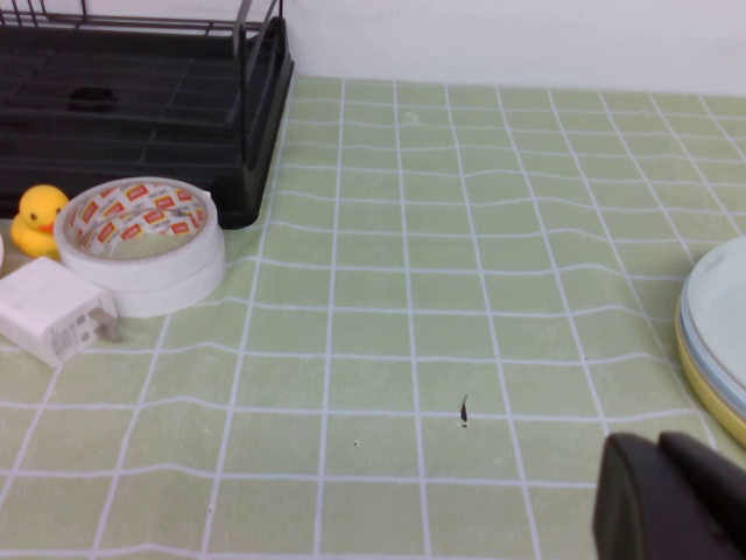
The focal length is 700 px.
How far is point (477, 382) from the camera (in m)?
0.379
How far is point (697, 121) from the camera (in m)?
0.622
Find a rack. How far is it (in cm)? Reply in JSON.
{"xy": [110, 98], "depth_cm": 56.3}
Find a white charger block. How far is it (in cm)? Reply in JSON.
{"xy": [48, 303], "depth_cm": 36.2}
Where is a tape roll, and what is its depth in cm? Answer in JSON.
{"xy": [122, 210], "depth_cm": 45.0}
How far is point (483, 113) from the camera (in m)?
0.600
